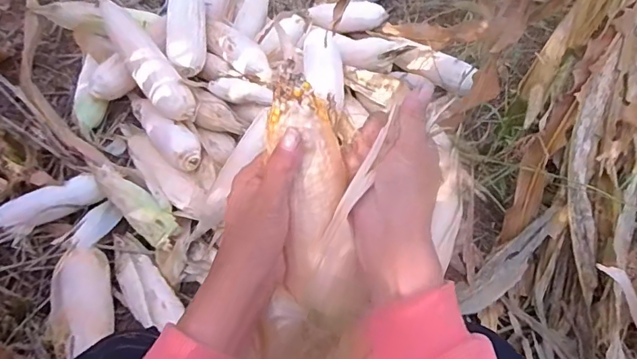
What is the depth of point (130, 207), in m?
0.723
